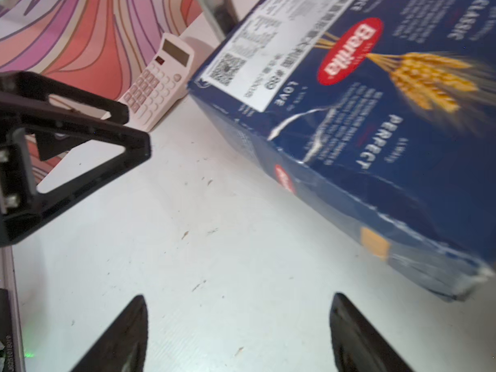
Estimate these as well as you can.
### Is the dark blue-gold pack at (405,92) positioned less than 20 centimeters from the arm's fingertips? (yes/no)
yes

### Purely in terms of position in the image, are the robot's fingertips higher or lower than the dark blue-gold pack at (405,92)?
lower

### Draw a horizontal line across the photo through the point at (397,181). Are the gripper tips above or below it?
below

